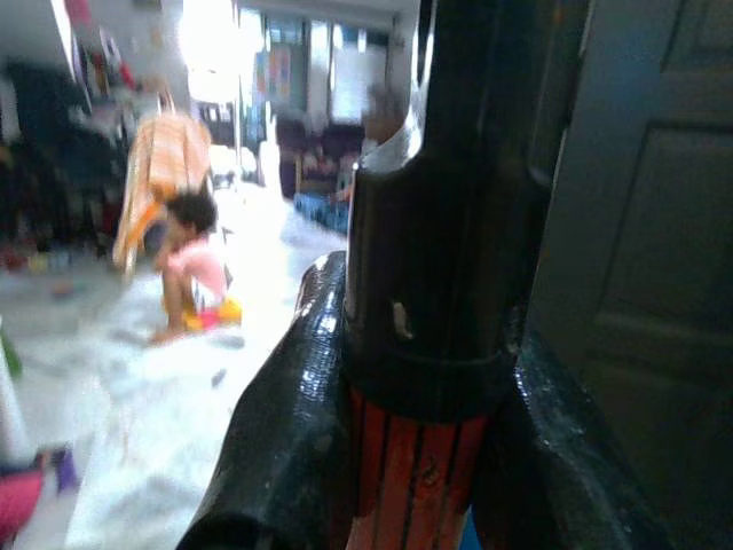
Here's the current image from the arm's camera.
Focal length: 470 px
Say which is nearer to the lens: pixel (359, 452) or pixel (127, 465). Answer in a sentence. Pretty sure it's pixel (359, 452).
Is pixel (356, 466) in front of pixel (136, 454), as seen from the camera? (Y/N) Y
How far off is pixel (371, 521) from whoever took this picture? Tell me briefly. Looks like 7.3 centimetres.
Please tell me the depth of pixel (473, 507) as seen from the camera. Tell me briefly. About 6.9 centimetres from the camera.
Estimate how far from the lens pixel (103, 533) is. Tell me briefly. Estimated at 101.9 centimetres.
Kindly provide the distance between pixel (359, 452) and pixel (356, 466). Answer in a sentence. They're about 0.2 centimetres apart.
